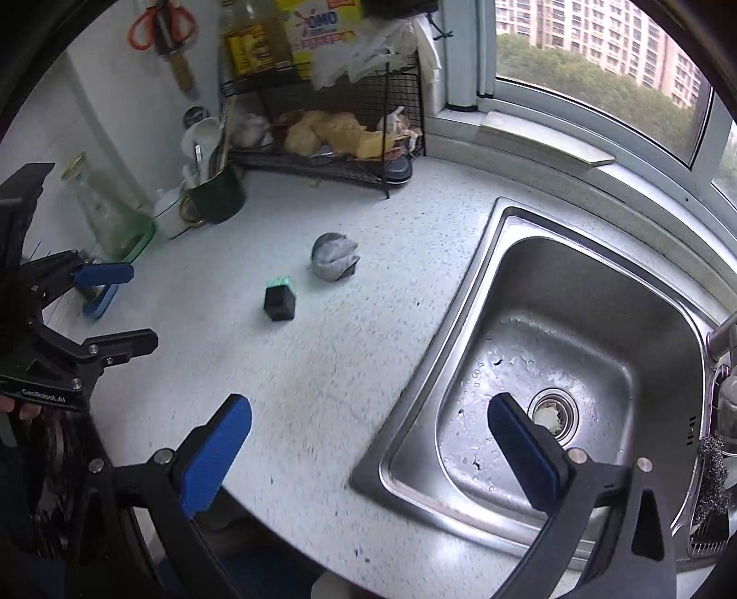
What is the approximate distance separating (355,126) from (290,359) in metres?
0.36

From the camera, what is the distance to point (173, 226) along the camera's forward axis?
1.427 feet

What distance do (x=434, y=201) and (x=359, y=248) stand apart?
14.2 cm

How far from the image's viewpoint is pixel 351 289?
12.88 inches

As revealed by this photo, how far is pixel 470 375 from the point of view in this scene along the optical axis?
1.431 feet

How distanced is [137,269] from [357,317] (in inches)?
19.64

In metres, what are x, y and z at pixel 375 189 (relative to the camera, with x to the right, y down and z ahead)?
(0.012, -0.197, 0.425)

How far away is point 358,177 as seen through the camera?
1.342ft

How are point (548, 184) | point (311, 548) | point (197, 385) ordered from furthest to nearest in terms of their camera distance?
1. point (548, 184)
2. point (197, 385)
3. point (311, 548)

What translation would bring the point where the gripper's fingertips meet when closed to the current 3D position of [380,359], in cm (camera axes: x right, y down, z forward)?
(1.1, 1.1, 14.9)

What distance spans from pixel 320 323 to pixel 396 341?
88mm

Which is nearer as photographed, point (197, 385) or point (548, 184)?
point (197, 385)

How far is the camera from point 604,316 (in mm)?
392

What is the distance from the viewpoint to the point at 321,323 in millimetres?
310

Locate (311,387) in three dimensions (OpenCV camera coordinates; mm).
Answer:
(-58, 77, 272)

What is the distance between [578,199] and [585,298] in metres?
0.19

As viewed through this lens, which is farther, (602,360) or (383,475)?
(602,360)

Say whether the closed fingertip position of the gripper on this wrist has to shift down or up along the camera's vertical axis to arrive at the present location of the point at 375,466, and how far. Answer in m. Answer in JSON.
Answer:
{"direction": "down", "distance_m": 0.094}

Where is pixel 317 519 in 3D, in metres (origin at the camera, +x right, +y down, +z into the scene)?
(-0.046, 0.187, 0.199)

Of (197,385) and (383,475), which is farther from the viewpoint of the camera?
(197,385)

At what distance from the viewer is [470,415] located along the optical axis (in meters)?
0.40

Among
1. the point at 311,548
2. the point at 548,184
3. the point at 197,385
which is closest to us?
the point at 311,548

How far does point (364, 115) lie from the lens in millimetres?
414

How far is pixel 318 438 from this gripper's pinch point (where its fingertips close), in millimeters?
150

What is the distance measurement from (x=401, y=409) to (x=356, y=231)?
0.25 m

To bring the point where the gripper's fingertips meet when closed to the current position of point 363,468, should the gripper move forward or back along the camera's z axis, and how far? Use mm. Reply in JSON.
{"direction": "forward", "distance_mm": 84}

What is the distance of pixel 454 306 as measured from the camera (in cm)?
29.0
